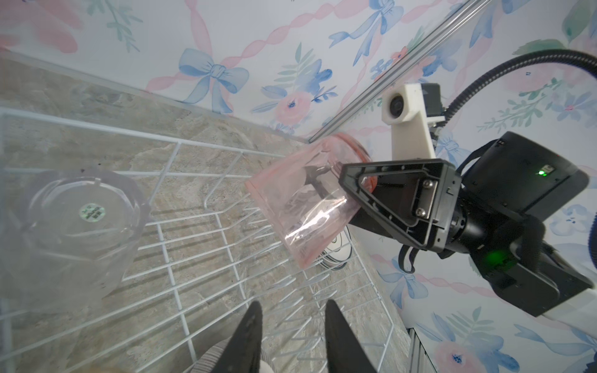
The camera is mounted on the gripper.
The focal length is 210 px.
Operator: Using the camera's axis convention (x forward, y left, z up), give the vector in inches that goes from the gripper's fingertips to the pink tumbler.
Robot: [2.4, -0.4, 1.6]
